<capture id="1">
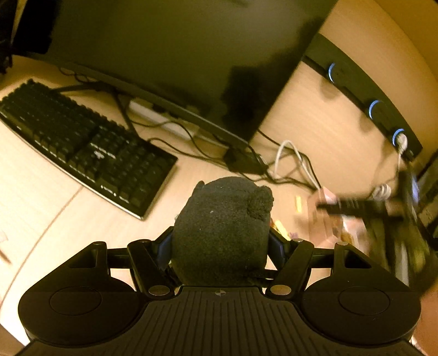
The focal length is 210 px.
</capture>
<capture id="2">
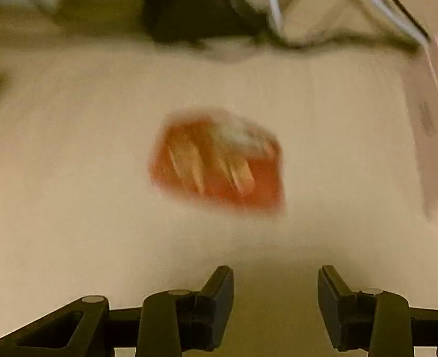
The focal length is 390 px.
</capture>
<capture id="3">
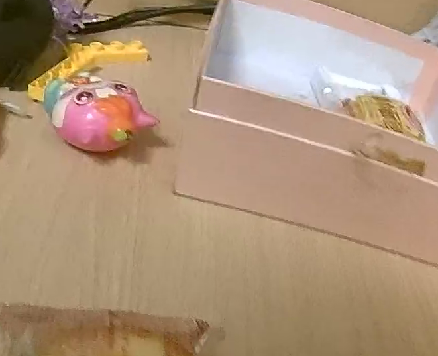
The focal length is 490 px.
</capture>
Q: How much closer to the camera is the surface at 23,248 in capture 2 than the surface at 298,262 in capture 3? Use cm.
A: 3.9 centimeters
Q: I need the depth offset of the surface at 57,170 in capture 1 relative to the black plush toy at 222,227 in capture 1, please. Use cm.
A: 15.1 centimeters
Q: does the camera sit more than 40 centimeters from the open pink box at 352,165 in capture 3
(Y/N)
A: N
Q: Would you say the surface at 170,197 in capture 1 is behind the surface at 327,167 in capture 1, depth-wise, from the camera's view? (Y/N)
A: N
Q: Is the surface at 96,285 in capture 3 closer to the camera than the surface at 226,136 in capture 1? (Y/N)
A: Y
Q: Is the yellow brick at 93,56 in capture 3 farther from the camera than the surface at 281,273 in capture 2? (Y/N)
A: Y
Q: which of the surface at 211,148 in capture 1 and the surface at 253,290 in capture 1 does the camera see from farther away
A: the surface at 211,148 in capture 1
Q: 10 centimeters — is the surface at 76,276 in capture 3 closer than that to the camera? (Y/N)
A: N
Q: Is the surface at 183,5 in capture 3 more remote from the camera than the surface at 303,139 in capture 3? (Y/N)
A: Y
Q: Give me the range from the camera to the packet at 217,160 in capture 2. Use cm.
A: 24.1 centimeters
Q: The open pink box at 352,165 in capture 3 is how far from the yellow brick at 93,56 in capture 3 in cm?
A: 20.4 centimeters
